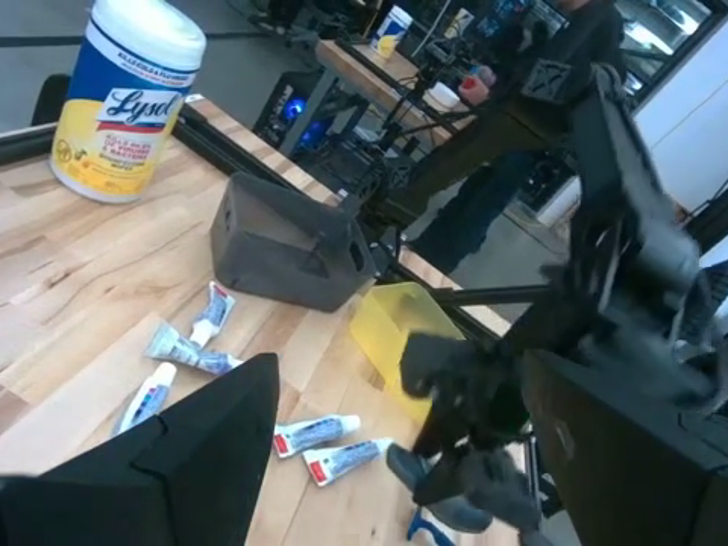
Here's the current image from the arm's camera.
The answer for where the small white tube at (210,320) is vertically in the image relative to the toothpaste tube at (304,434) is up.
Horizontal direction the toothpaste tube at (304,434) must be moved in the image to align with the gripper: right.
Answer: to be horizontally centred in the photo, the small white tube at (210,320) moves right.
